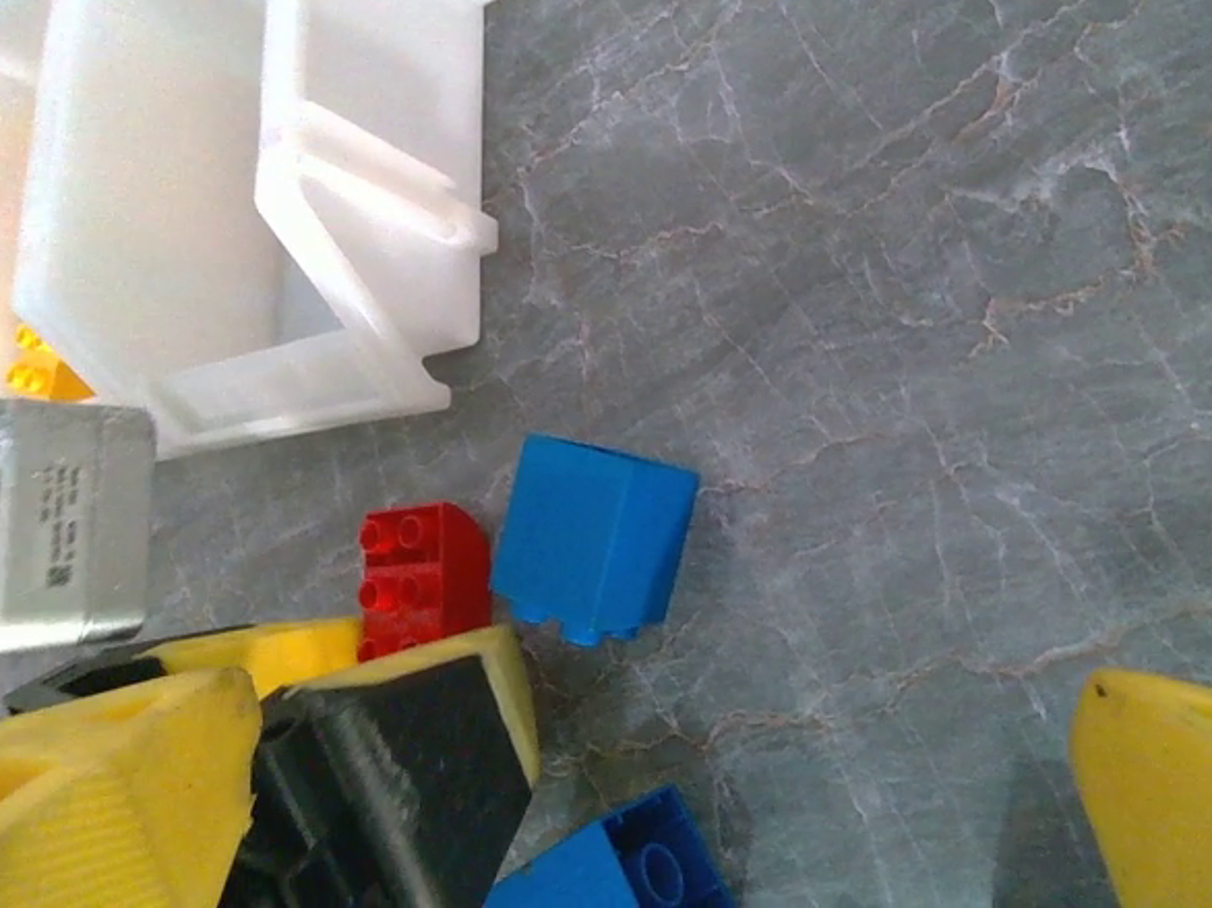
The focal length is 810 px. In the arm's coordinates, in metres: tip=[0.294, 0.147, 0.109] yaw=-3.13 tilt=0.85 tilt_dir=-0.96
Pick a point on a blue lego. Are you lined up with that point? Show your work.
Blue lego: pixel (598, 520)
Going straight down, the gripper lands at: (906, 649)
Offset right in the picture ≈ -0.057 m
Offset up in the picture ≈ 0.028 m
Picture right, in the arm's axes = (cos(yaw), sin(yaw)) = (cos(-3.13), sin(-3.13)) = (-1.000, -0.012)
Picture up, in the arm's axes = (-sin(yaw), cos(yaw)) = (0.012, -1.000)
Move = offset right · picture right + offset up · picture up = -0.057 · (-1.000, -0.012) + 0.028 · (0.012, -1.000) = (0.057, -0.027) m
New position = tip + move = (0.294, 0.147) + (0.057, -0.027) = (0.351, 0.120) m
Distance to move = √(0.057² + (-0.027)²) = 0.063 m
Lined up (within 0.02 m)? 0.063 ≥ 0.02, so no
